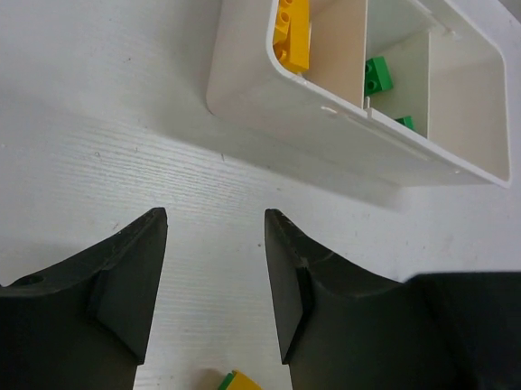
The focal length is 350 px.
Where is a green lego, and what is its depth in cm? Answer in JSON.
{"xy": [377, 78], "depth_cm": 32.1}
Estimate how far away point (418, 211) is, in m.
0.39
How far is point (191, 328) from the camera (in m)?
0.23
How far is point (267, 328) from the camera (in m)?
0.26
